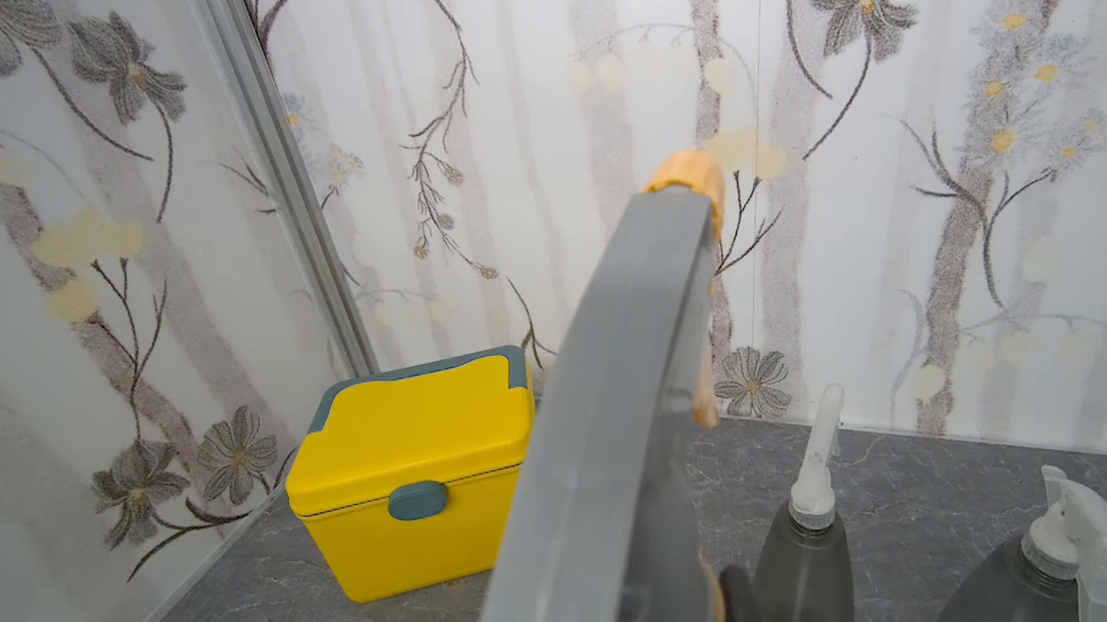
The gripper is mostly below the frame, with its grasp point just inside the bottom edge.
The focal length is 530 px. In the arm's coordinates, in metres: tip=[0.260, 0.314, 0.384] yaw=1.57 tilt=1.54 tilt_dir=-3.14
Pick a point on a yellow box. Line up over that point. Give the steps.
Yellow box: at (418, 477)
Going straight down, the gripper lands at: (623, 611)
Error right in the image ≈ -0.209 m
Error up in the image ≈ 0.282 m
Image right, in the arm's axes = (cos(yaw), sin(yaw)) = (cos(1.57), sin(1.57)) = (0.001, 1.000)
Image up, in the arm's axes = (-sin(yaw), cos(yaw)) = (-1.000, 0.001)
Move = error right · image right + error up · image up = -0.209 · (0.001, 1.000) + 0.282 · (-1.000, 0.001) = (-0.282, -0.209) m
Target = tip + move = (0.260, 0.314) + (-0.282, -0.209) = (-0.022, 0.105) m
Length of the move = √((-0.282)² + (-0.209)²) = 0.351 m
Lined up before the move (within 0.02 m)? 0.351 ≥ 0.02, so no
